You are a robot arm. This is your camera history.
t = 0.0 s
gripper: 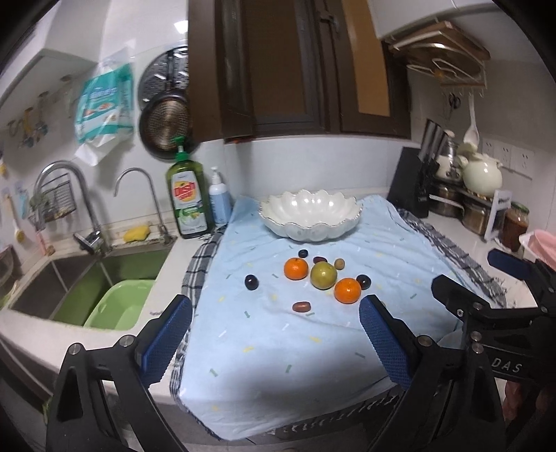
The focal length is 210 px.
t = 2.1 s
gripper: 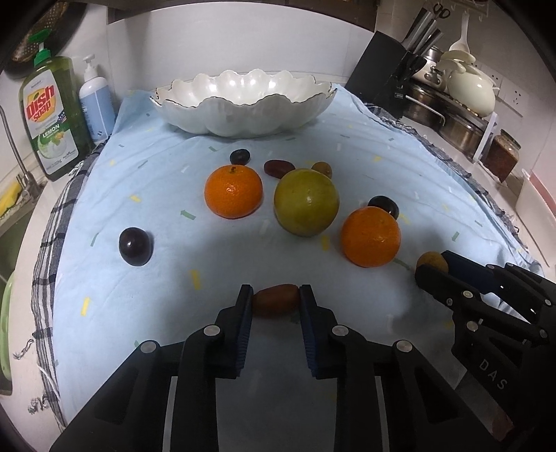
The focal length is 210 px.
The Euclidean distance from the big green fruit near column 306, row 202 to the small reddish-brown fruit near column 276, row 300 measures 64 millimetres.
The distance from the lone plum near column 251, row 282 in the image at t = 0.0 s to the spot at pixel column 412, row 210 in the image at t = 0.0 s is 565 millimetres.
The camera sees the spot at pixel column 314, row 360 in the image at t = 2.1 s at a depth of 65 millimetres.
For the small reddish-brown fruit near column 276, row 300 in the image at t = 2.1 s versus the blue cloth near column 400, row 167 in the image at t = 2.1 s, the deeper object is the blue cloth.
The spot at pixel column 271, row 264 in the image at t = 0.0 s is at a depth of 450 millimetres.
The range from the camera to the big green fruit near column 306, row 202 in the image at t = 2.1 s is 136 millimetres.
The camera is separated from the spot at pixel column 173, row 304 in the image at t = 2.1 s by 117 millimetres.
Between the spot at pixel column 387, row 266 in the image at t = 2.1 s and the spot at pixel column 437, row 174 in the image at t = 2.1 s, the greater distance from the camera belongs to the spot at pixel column 437, row 174 in the image at t = 2.1 s.
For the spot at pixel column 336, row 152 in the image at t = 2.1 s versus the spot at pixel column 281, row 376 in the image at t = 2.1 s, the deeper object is the spot at pixel column 336, row 152 in the image at t = 2.1 s.
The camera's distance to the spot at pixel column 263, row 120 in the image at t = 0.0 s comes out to 718 millimetres.
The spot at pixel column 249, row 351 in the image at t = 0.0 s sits 261 millimetres from the camera.
